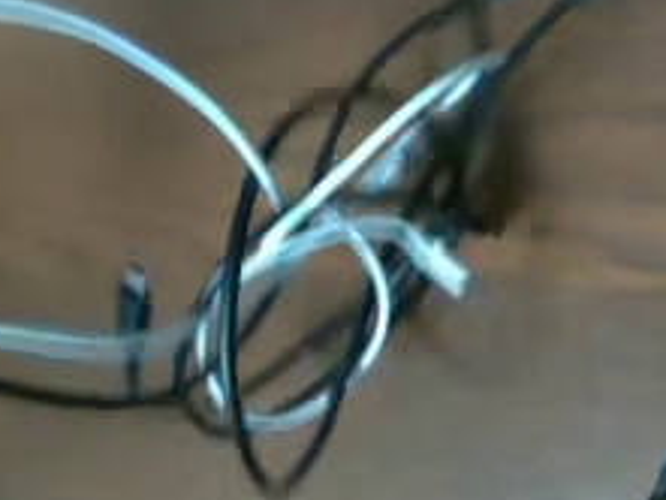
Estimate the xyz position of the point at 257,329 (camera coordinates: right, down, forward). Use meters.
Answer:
(-0.031, 0.032, 0.394)

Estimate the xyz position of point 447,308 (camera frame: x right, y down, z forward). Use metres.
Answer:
(0.039, 0.020, 0.347)

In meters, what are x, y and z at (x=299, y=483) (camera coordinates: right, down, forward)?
(-0.013, 0.088, 0.372)

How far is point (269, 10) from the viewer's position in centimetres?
41.4

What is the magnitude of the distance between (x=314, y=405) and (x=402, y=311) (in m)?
0.051

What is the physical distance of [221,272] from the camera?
0.397 metres

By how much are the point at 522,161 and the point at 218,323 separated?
0.141 metres

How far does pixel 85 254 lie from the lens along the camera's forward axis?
0.461 m

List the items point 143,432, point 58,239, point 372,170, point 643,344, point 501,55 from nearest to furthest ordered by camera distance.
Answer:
point 643,344
point 501,55
point 372,170
point 143,432
point 58,239

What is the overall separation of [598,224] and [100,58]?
10.50 inches

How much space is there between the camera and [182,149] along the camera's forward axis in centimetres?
43.3

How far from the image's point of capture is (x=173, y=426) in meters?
0.413

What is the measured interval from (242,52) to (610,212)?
177 millimetres

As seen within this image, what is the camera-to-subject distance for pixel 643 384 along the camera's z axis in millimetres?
306

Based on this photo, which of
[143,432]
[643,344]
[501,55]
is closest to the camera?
[643,344]

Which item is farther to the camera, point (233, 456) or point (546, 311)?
point (233, 456)

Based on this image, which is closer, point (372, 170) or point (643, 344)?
point (643, 344)

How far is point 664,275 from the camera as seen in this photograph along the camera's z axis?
0.306m

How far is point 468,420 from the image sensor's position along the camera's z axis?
0.337 m

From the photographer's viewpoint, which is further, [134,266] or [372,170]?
[134,266]

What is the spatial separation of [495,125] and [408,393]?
0.323 feet

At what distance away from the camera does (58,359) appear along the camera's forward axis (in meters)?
0.462

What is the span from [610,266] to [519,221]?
0.112 feet
